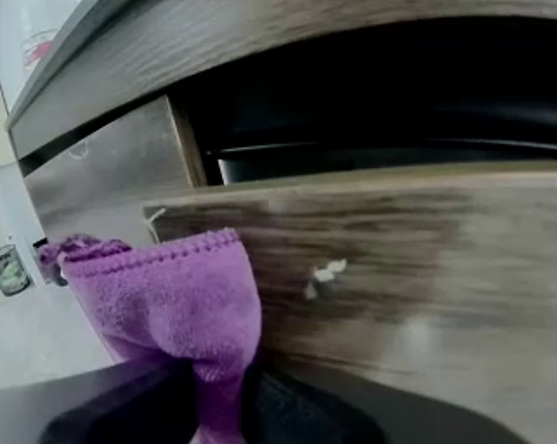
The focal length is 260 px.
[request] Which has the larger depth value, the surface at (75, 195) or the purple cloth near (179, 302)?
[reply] surface at (75, 195)
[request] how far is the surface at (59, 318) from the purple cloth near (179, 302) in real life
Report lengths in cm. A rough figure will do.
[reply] 139
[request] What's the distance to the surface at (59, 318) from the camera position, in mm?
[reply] 942
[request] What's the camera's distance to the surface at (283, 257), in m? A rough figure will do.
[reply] 0.09
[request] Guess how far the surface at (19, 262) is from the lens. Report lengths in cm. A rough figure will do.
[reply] 116
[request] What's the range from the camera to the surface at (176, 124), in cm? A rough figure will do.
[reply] 14
